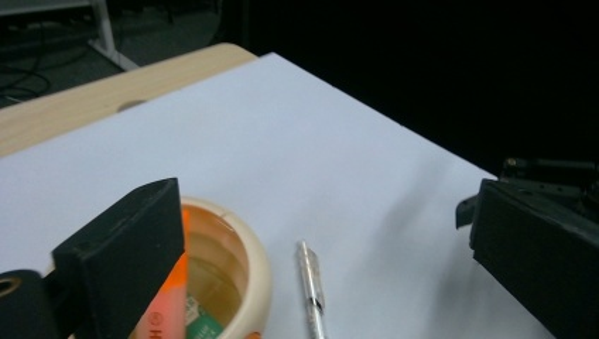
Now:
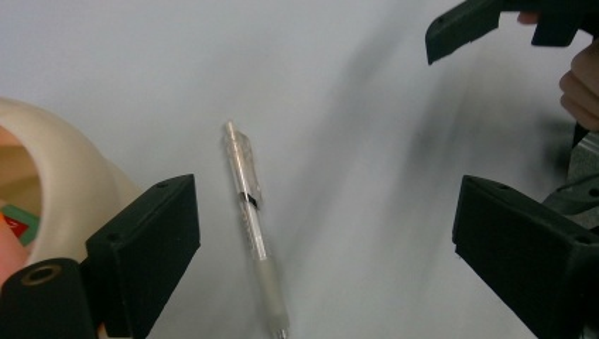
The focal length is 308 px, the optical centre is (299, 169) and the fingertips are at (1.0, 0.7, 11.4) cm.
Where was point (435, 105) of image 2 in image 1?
[456, 258]
